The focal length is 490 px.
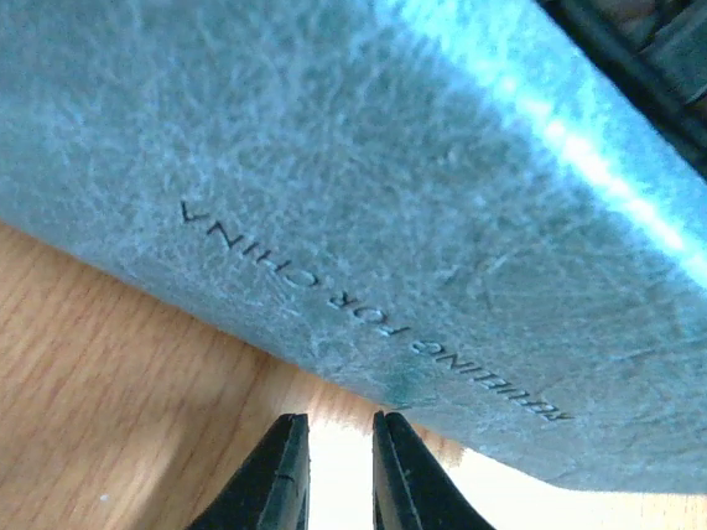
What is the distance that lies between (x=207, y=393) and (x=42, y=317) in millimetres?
34

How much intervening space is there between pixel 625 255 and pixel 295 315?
4.6 centimetres

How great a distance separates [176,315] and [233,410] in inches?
0.92

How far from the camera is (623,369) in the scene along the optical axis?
0.06 meters

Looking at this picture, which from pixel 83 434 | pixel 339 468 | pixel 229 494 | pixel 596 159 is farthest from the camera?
pixel 339 468

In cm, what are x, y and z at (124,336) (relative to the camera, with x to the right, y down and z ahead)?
(-4.5, 1.4, 9.2)

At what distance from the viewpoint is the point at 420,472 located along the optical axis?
0.222ft

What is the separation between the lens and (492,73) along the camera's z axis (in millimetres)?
34

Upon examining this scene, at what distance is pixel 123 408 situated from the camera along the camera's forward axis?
0.294 feet

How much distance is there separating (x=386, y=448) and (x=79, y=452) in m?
0.06

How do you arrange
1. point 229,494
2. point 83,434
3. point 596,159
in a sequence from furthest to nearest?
point 83,434, point 229,494, point 596,159

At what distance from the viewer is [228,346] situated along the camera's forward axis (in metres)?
0.10

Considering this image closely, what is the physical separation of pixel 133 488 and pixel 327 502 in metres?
0.04

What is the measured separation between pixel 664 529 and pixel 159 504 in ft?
0.59

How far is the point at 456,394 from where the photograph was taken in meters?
0.09

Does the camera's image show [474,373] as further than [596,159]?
Yes

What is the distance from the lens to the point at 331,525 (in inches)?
4.24

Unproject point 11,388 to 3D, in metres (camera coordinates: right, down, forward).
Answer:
(-0.059, 0.021, 0.081)

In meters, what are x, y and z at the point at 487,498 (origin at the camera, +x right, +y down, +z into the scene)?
(0.037, 0.065, 0.135)

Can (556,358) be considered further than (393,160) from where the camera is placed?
Yes

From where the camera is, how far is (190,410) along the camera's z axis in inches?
3.79

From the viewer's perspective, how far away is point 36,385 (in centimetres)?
8.3
